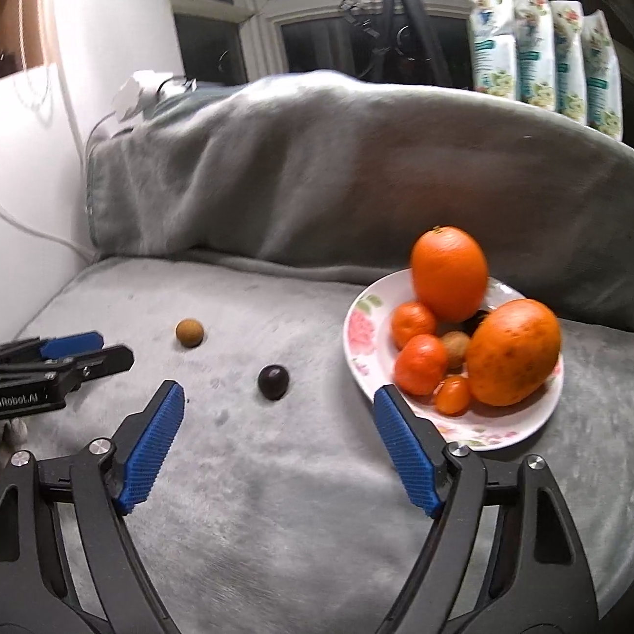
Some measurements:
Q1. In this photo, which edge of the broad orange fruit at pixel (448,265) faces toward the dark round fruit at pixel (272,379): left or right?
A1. Left.

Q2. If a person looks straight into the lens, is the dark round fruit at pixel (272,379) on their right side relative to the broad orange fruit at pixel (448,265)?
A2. Yes.

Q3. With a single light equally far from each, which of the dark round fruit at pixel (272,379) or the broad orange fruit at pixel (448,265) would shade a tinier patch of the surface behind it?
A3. The dark round fruit.

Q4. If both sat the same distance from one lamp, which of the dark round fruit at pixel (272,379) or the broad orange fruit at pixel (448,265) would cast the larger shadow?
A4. The broad orange fruit.

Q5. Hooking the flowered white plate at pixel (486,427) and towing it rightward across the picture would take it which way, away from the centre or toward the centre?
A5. Away from the centre.

